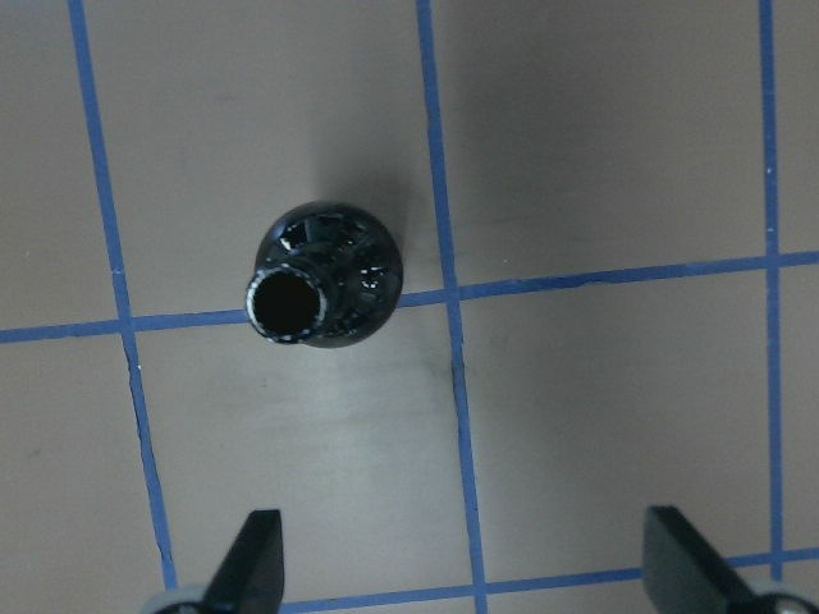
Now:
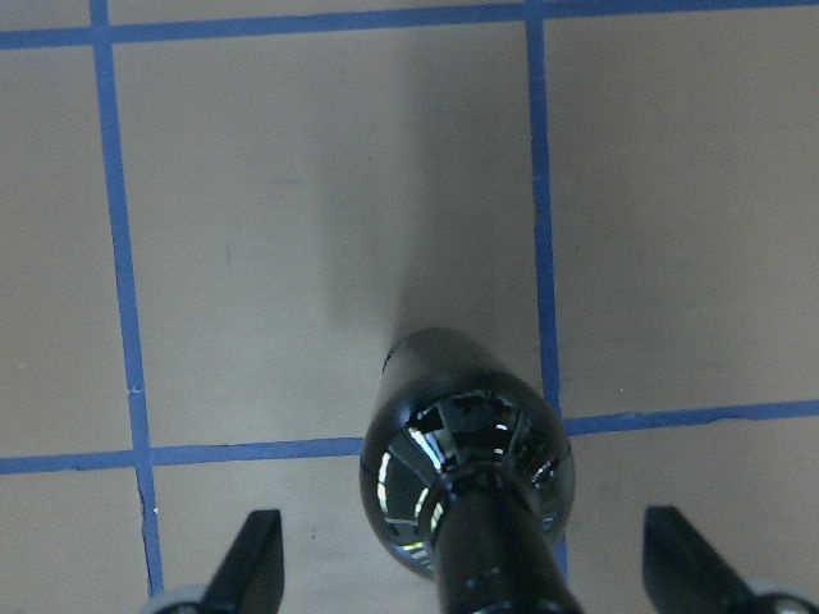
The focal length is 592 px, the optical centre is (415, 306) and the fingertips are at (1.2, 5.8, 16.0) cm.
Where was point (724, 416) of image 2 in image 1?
[590, 280]
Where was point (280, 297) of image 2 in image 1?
[227, 192]
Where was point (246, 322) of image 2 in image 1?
[201, 214]
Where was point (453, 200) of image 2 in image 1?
[361, 109]
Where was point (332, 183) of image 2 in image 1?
[262, 97]
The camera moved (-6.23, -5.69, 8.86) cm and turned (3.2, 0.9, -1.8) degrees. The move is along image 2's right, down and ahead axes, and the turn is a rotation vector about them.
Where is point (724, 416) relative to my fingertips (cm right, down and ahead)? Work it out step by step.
In image 1: (590, 280)
Lens distortion: small
Without the rotation = (590, 280) rotated by (-3.2, -0.9, 1.8) degrees = (580, 318)
Parallax in x = 580 − 724 = -144 px
Pixels from centre = 580 − 415 = 165 px
Depth = (focal length × move right − pixels from centre × move ahead) ÷ parallax = (592 × (-6.23) − 165 × 8.86) ÷ (-144) = (-3688.16 − 1461.9) ÷ (-144) = -5150.06 ÷ (-144) = 35.8 cm
Right of the camera = (x − centre x) × depth ÷ focal length = (724 − 415) × 35.8 ÷ 592 = 18.7 cm
Down from the camera = (y − centre y) × depth ÷ focal length = (416 − 306) × 35.8 ÷ 592 = 6.7 cm
Offset = (right, down, depth) − fingertips = (18.7, 6.7, 35.8) − (1.2, 5.8, 16.0) = (17.5, 0.9, 19.8) cm
Is that point where the fingertips would close? no
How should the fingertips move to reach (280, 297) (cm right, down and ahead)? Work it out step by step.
In image 1: (227, 192)
Lens distortion: small
Without the rotation = (227, 192) rotated by (-3.2, -0.9, 1.8) degrees = (222, 220)
Parallax in y = 220 − 297 = -77 px
Pixels from centre = 220 − 306 = -86 px
Depth = (focal length × move down − pixels from centre × move ahead) ÷ parallax = (592 × (-5.69) − (-86) × 8.86) ÷ (-77) = (-3368.48 − (-761.96)) ÷ (-77) = -2606.52 ÷ (-77) = 33.9 cm
Right of the camera = (x − centre x) × depth ÷ focal length = (280 − 415) × 33.9 ÷ 592 = -7.7 cm
Down from the camera = (y − centre y) × depth ÷ focal length = (297 − 306) × 33.9 ÷ 592 = -0.5 cm
Offset = (right, down, depth) − fingertips = (-7.7, -0.5, 33.9) − (1.2, 5.8, 16.0) = (-8.9, -6.3, 17.9) cm
Is that point where the fingertips would close? no
